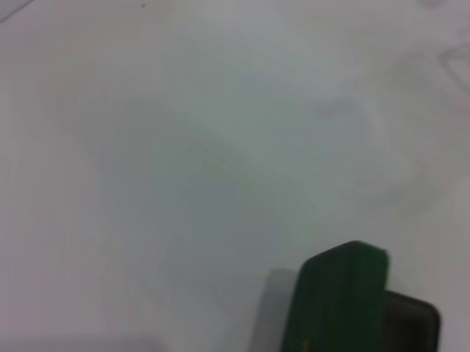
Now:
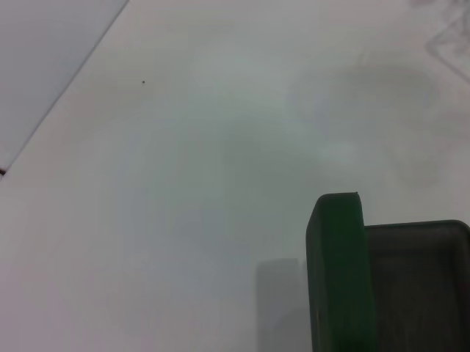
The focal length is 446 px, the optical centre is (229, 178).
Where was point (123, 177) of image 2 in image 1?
[99, 94]
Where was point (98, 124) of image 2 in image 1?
[83, 32]
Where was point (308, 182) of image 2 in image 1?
[303, 152]
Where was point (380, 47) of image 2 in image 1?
[399, 43]
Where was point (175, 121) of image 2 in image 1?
[172, 53]
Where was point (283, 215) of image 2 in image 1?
[270, 177]
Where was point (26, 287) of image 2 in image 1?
out of view
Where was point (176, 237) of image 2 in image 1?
[147, 171]
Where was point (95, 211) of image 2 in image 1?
[57, 121]
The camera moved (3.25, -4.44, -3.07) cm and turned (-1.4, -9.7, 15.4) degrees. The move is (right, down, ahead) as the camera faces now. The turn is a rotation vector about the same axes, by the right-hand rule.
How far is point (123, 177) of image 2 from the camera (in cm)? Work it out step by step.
Match in image 1: (99, 94)
Lens distortion: small
Without the rotation = (99, 94) rotated by (1.4, 9.7, -15.4) degrees = (158, 113)
Shift in y = 113 - 177 = -64 px
Pixels from centre = 113 - 178 = -65 px
Depth = (focal length * move down - pixels from centre * move ahead) / shift = (446 * (-4.44) - (-65) * (-3.07)) / (-64) = (-1980.24 - 199.55) / (-64) = -2179.79 / (-64) = 34.1 cm
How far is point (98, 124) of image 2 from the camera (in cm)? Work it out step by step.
Match in image 1: (83, 32)
Lens distortion: small
Without the rotation = (83, 32) rotated by (1.4, 9.7, -15.4) degrees = (128, 60)
Shift in y = 60 - 124 = -64 px
Pixels from centre = 60 - 178 = -118 px
Depth = (focal length * move down - pixels from centre * move ahead) / shift = (446 * (-4.44) - (-118) * (-3.07)) / (-64) = (-1980.24 - 362.26) / (-64) = -2342.5 / (-64) = 36.6 cm
